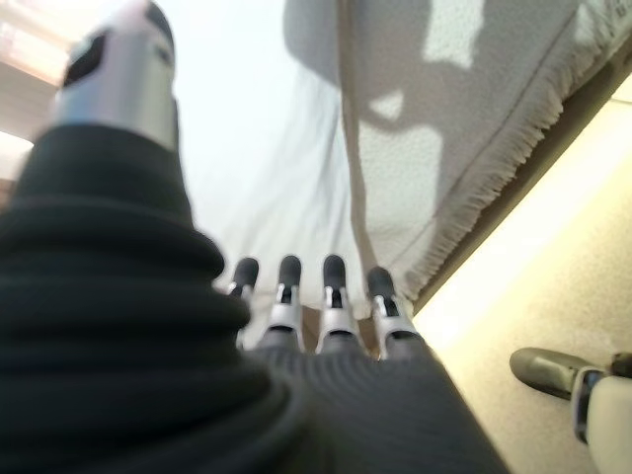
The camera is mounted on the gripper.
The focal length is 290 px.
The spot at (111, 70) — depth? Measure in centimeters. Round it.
Approximately 7 cm.
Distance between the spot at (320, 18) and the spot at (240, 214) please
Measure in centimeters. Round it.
Approximately 24 cm.
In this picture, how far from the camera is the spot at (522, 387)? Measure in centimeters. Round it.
Approximately 46 cm.
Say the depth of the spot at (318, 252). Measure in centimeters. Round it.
Approximately 35 cm.
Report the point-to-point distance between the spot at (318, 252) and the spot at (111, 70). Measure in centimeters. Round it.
Approximately 30 cm.
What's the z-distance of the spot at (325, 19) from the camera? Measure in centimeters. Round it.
Approximately 33 cm.
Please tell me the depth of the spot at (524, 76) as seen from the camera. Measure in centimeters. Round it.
Approximately 32 cm.
